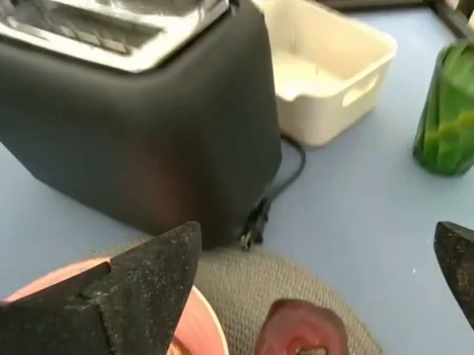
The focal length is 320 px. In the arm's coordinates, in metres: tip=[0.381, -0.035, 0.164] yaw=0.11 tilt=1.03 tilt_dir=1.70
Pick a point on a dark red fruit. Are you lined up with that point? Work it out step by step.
Dark red fruit: at (302, 330)
Going straight down, the gripper lands at: (308, 314)
Offset right in the picture ≈ -0.004 m
Offset up in the picture ≈ -0.010 m
Picture right, in the arm's axes = (cos(yaw), sin(yaw)) = (cos(0.11), sin(0.11)) = (0.994, 0.110)
Picture up, in the arm's axes = (-sin(yaw), cos(yaw)) = (-0.110, 0.994)
Move = offset right × picture right + offset up × picture up = -0.004 × (0.994, 0.110) + (-0.010) × (-0.110, 0.994) = (-0.003, -0.010) m
Target = tip + move = (0.381, -0.035) + (-0.003, -0.010) = (0.378, -0.045) m
Length of the move = √((-0.003)² + (-0.010)²) = 0.010 m
Lined up (within 0.02 m)? 0.010 < 0.02, so yes
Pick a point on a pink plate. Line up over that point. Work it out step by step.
Pink plate: at (199, 334)
Going straight down, the gripper lands at: (308, 314)
Offset right in the picture ≈ -0.080 m
Offset up in the picture ≈ 0.000 m
Picture right, in the arm's axes = (cos(yaw), sin(yaw)) = (cos(0.11), sin(0.11)) = (0.994, 0.110)
Picture up, in the arm's axes = (-sin(yaw), cos(yaw)) = (-0.110, 0.994)
Move = offset right × picture right + offset up × picture up = -0.080 × (0.994, 0.110) + 0.000 × (-0.110, 0.994) = (-0.080, -0.009) m
Target = tip + move = (0.381, -0.035) + (-0.080, -0.009) = (0.301, -0.044) m
Length of the move = √((-0.080)² + (-0.009)²) = 0.081 m
Already lined up (within 0.02 m)? 0.081 ≥ 0.02, so no
